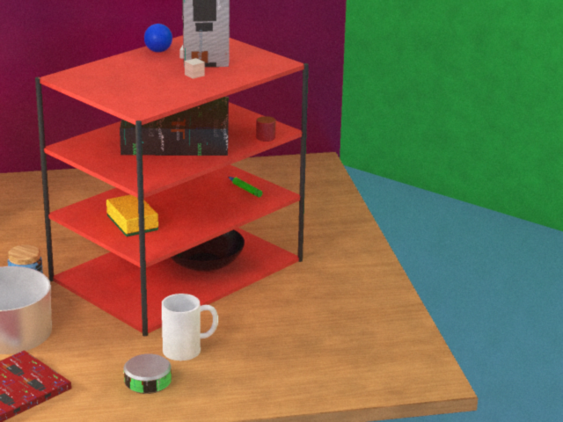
> How far is pixel [143, 294] from where the picture was taken? In meters, please.
2.48
> What is the distance between the camera and the ball at [157, 38]? In meters, please.
2.62
> Camera distance of pixel [171, 312]? In meters, please.
2.41
> Checking: how far is the marker at [246, 186] from my camera right now? In meters, please.
2.74
> pixel [38, 284] further than 4 meters from cam
No
> the depth at pixel [25, 222]? In meters, please.
2.94
> Is pixel [260, 256] further back in the scene than the mug at [184, 326]?
Yes
> What is the true 3D distance from the sponge at [127, 214] to the mug at [184, 326]? In meters, please.
0.28
